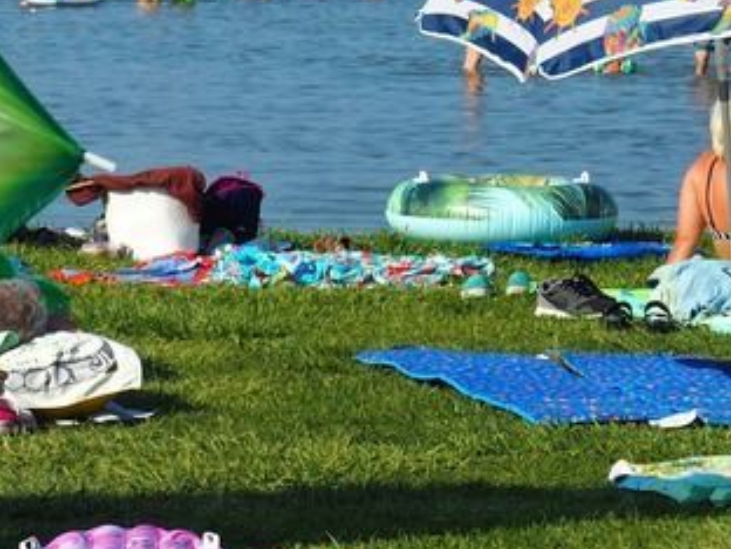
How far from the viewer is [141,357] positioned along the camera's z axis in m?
10.6

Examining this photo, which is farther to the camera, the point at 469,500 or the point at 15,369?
the point at 15,369

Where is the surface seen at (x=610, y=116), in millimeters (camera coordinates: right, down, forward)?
(2514, -1627, 29224)

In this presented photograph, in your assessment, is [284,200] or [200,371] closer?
[200,371]

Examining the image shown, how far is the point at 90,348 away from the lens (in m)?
9.49

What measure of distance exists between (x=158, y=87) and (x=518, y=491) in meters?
25.7

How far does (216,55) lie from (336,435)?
101 feet

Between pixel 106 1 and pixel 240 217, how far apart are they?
127 ft

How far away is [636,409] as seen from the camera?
955 centimetres

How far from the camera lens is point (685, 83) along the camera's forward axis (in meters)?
33.4

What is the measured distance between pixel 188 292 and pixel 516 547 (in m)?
5.74

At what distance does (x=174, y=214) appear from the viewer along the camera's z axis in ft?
48.8

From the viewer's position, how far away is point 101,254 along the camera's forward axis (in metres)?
14.8

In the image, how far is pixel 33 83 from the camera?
112 feet

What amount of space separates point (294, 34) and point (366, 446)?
3620 centimetres

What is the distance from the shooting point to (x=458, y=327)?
11923mm

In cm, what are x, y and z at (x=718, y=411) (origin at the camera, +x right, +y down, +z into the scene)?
(117, 46, 953)

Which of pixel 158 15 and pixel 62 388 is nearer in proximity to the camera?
pixel 62 388

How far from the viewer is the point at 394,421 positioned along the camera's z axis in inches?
366

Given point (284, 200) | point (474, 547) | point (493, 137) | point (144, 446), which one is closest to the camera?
point (474, 547)

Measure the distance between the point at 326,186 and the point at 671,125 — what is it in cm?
654

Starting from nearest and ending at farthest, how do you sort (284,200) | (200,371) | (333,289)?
(200,371), (333,289), (284,200)

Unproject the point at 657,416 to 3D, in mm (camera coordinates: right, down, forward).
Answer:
(963, 467, 9443)
